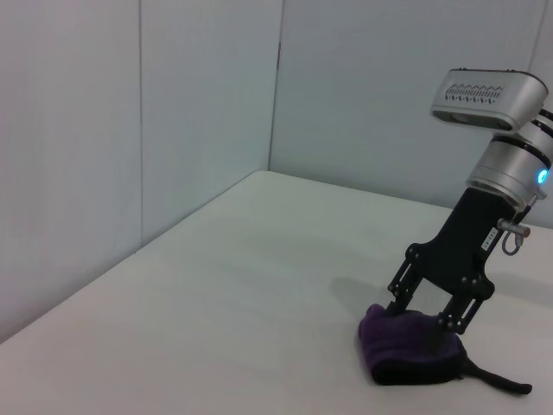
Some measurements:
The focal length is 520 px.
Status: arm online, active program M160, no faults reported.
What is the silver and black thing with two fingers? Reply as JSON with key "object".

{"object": "robot arm with a gripper"}

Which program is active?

Program M160

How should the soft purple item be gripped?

Pinch a raised fold of the fabric gently and lift it slowly.

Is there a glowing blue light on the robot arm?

Yes, a blue light glows on the arm's silver section.

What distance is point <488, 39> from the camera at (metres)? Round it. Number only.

0.82

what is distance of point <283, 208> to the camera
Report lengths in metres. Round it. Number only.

0.83

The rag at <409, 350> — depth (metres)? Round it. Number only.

0.49

